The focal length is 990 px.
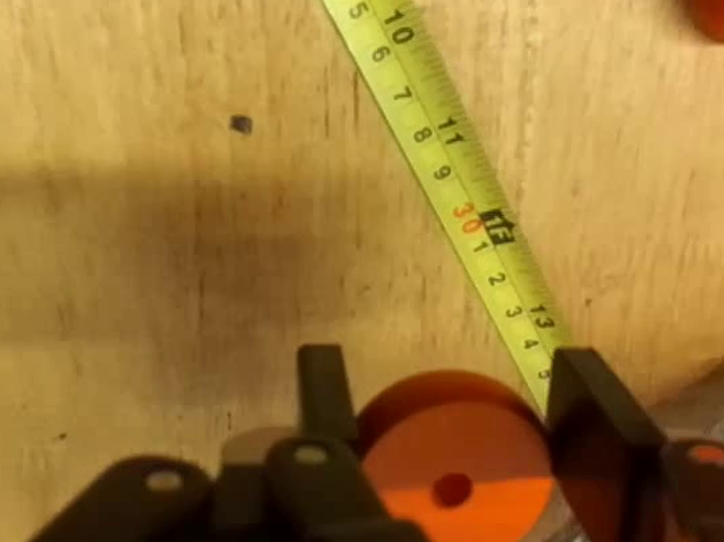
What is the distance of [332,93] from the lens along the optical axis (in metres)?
0.199

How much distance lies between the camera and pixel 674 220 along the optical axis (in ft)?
0.750

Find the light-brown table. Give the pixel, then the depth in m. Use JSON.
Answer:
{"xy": [16, 250], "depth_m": 0.198}

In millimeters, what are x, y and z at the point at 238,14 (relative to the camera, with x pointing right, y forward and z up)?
(-24, 189, 49)

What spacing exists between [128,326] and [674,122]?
12.5cm

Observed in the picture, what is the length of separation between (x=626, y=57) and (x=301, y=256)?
0.259 feet

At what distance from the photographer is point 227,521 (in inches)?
4.68

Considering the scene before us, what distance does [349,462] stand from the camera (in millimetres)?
126

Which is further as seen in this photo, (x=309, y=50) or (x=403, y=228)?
(x=403, y=228)

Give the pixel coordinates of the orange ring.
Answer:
[464,460]

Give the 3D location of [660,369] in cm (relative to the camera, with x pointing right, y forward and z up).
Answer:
(7.1, 24.6, -2.4)

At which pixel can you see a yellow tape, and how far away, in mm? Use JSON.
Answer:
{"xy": [404, 62], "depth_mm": 198}

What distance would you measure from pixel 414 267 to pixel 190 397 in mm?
58

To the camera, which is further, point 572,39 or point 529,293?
point 529,293

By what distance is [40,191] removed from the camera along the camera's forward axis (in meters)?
0.194

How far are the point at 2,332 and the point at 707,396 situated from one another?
0.542 feet

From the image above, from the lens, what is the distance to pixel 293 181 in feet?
0.674

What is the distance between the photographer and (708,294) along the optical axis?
0.785 feet

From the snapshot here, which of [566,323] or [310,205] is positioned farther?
[566,323]

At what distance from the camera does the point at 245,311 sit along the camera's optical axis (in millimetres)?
215
